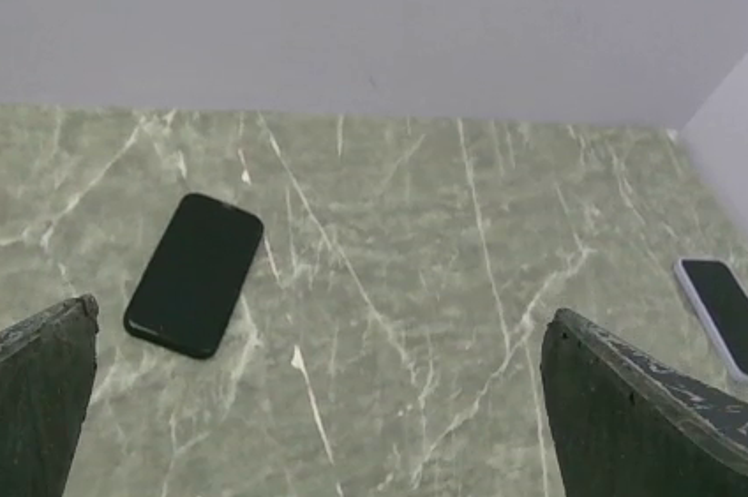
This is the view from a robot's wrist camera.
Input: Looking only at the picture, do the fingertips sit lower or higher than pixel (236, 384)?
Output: Higher
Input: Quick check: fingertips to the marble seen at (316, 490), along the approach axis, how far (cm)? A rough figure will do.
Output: Roughly 12cm
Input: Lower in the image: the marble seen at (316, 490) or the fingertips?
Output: The marble seen at (316, 490)
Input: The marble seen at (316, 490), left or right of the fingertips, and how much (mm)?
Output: Left by 18mm
